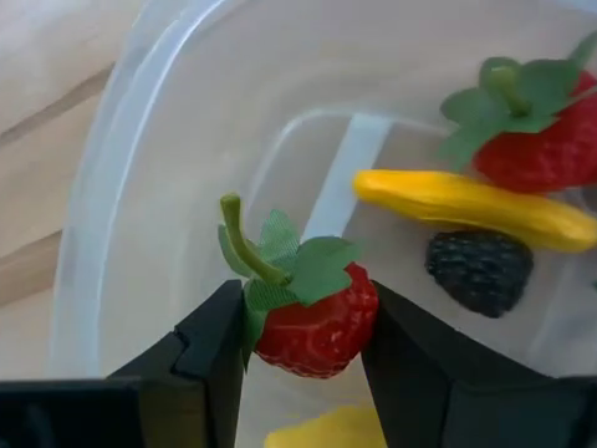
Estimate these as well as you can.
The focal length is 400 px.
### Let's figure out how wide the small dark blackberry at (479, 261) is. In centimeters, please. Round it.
Approx. 3 cm

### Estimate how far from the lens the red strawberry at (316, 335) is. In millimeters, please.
Approx. 89 mm

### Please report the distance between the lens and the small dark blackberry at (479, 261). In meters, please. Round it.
Approx. 0.12 m

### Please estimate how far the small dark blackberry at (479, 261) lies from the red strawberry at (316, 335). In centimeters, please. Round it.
Approx. 6 cm

